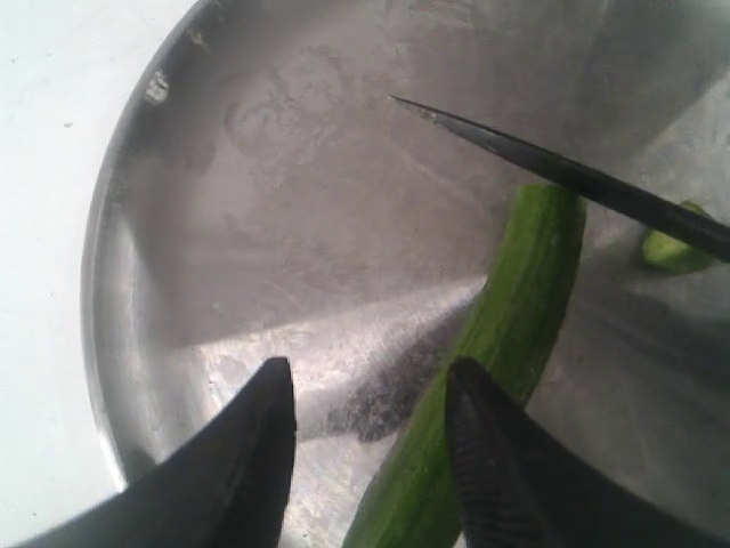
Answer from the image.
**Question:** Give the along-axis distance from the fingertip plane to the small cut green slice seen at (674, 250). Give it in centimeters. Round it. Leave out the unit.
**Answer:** 5

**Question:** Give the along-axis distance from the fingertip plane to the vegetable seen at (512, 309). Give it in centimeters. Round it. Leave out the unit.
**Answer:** 3

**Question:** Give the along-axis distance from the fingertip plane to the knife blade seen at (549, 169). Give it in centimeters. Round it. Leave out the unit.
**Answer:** 7

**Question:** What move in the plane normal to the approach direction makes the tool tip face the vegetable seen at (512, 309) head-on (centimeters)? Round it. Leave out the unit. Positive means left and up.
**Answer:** (-4, +1)

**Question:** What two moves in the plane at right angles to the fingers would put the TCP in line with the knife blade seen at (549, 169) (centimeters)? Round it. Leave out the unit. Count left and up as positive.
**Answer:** (-6, +3)

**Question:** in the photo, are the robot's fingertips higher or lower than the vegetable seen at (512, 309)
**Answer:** lower

